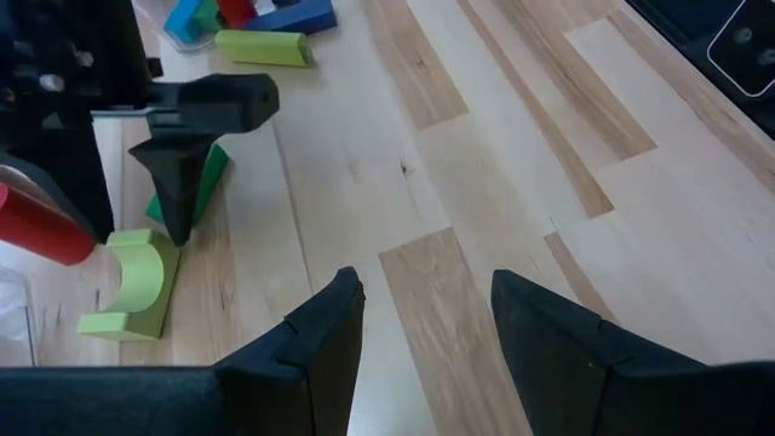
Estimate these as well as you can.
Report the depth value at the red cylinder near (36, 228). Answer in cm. About 23.3 centimetres
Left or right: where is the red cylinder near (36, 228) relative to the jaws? Left
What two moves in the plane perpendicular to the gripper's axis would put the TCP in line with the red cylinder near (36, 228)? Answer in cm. 22.4 centimetres left, 2.8 centimetres down
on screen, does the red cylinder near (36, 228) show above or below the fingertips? Above
